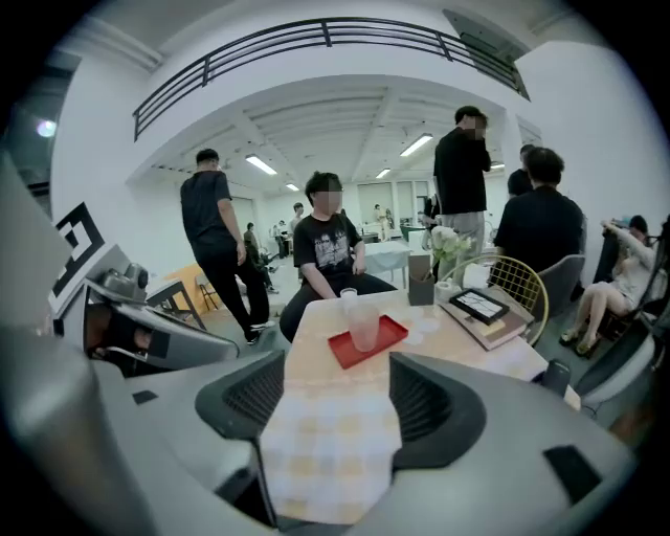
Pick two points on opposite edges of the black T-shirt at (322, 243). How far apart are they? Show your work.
Real size ≈ 37.0 cm
Edge pixels: (294, 235), (349, 251)
Size in the image = √((349 - 294)² + (251 - 235)²) = 57 px
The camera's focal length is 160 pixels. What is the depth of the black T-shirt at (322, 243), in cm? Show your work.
Distance from the camera = focal length × real size / size in the image = 160 × 37.0 / 57 = 103.9 cm
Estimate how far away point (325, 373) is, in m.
0.32
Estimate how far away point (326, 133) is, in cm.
216.3
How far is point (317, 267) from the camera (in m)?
0.98
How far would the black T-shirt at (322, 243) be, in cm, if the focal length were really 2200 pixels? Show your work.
Distance from the camera = focal length × real size / size in the image = 2200 × 37.0 / 57 = 1428.1 cm
